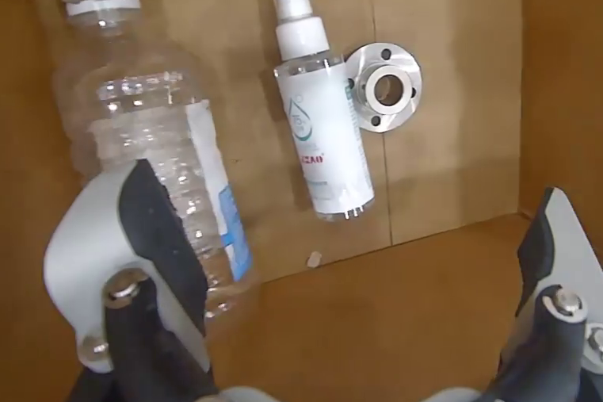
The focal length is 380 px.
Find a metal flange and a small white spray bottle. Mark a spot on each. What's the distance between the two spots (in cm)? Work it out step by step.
Metal flange: at (385, 88), depth ≈ 24.3 cm
Small white spray bottle: at (319, 116), depth ≈ 20.6 cm
Difference in the image plane ≈ 4.6 cm
Depth difference = 24.3 − 20.6 = 3.7 cm
Straight-line distance = √(difference in the image plane² + depth difference²) = √(4.6² + 3.7²) = 5.9 cm
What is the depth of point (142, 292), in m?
0.073
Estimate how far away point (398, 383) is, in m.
0.173
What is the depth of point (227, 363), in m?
0.198
